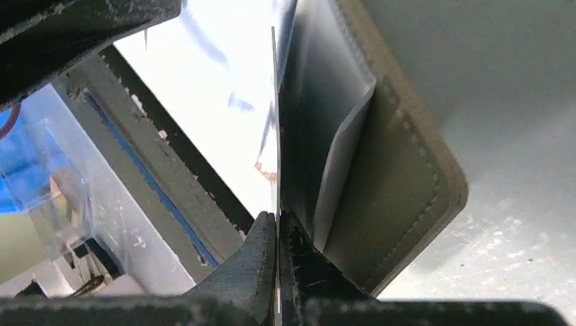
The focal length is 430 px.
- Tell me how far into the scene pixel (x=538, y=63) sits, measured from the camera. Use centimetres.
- About 8.9 centimetres.
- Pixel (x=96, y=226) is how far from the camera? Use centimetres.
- 54.4 centimetres, roughly.
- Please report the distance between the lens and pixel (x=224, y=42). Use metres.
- 0.151 metres, roughly.
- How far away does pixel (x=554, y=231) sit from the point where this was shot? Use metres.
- 0.104 metres or so.
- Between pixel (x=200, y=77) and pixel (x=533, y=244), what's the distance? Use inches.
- My estimate is 5.3 inches.
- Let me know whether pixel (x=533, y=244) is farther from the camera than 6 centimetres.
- yes
